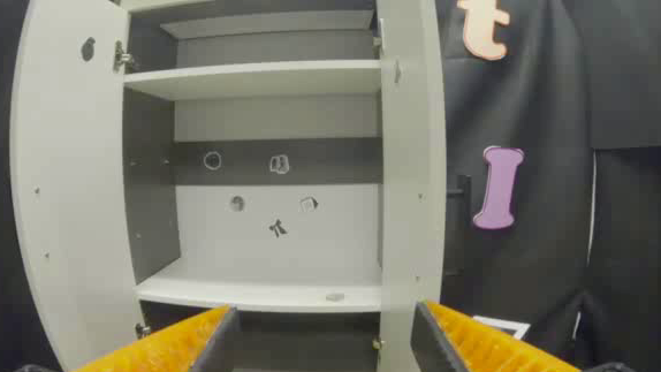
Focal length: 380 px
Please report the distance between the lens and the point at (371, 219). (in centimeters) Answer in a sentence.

From the lens, the point at (371, 219) is about 87.9 cm away.

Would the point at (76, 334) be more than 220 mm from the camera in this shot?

Yes

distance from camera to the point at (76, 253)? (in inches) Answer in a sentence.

Measured from the camera, the point at (76, 253) is 16.9 in away.

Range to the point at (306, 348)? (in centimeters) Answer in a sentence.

The z-distance from the camera to the point at (306, 348) is 73.7 cm.

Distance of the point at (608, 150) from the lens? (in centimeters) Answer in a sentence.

The point at (608, 150) is at a depth of 92.5 cm.

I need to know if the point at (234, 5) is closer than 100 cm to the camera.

Yes

